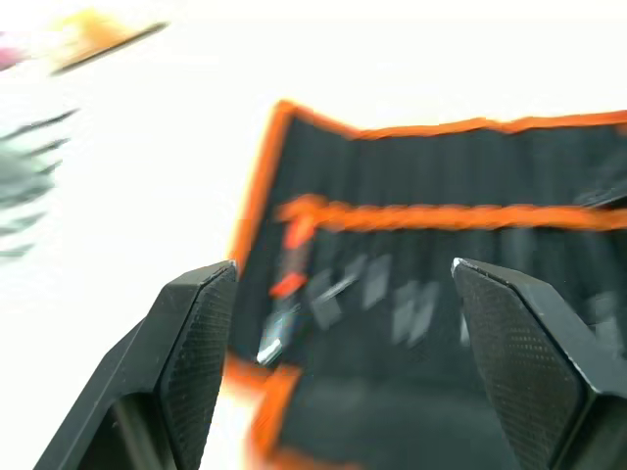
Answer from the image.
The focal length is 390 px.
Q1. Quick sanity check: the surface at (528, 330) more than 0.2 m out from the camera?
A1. No.

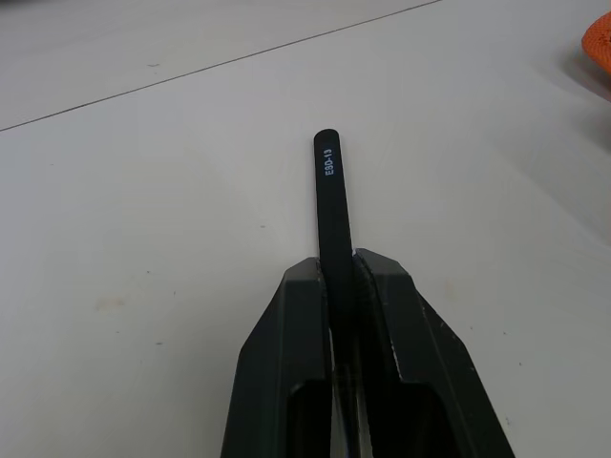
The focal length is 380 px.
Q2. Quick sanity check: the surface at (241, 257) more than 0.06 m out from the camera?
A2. Yes.

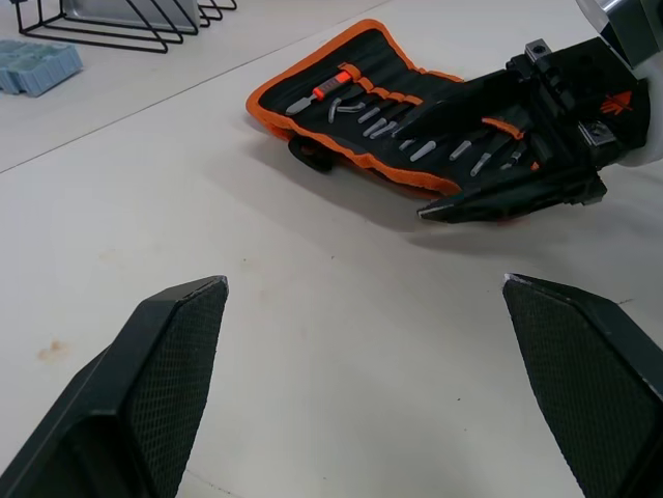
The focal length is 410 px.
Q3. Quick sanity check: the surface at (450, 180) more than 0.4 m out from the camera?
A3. No.

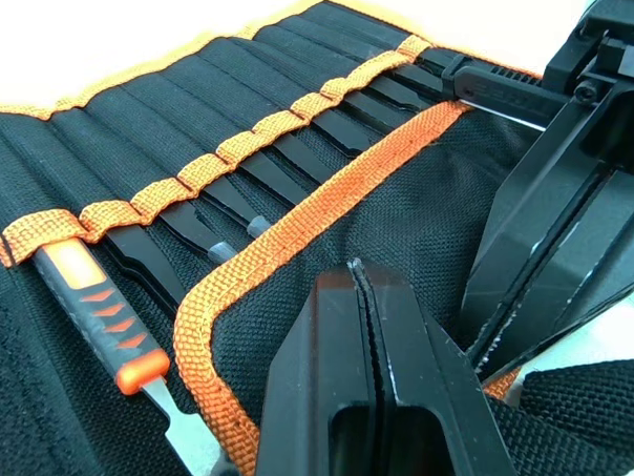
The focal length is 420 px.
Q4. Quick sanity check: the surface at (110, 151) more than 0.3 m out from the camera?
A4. No.

